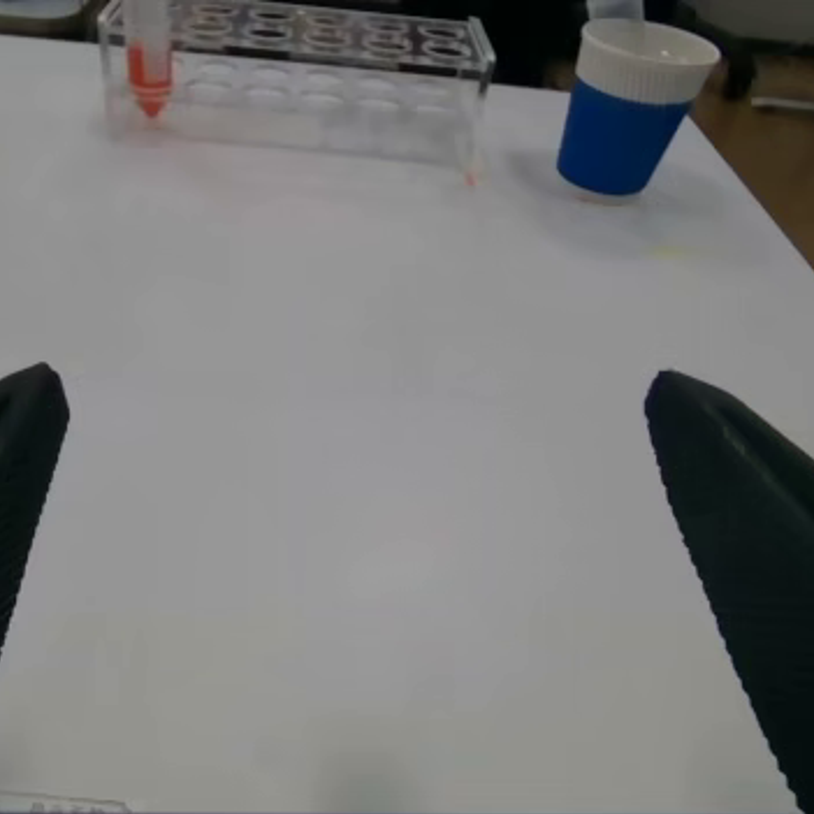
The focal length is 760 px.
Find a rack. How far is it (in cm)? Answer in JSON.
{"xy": [307, 56], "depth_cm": 48.0}
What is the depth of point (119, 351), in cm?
34.4
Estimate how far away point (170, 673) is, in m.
0.235
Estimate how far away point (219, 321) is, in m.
0.366
